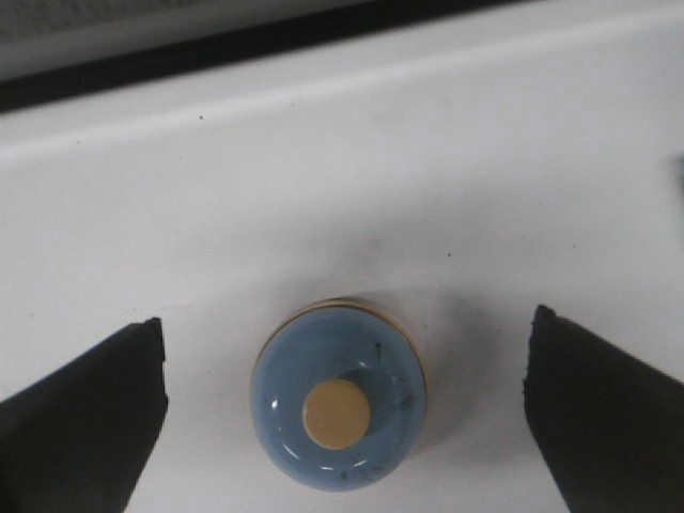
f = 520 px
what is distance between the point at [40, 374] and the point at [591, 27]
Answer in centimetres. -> around 27 centimetres
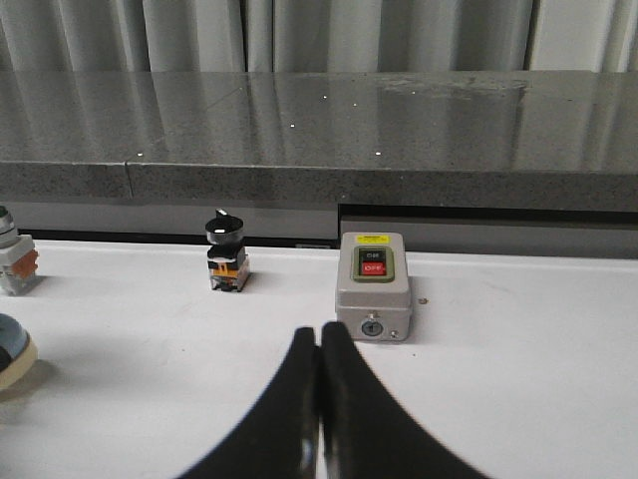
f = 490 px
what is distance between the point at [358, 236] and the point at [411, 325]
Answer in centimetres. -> around 9 centimetres
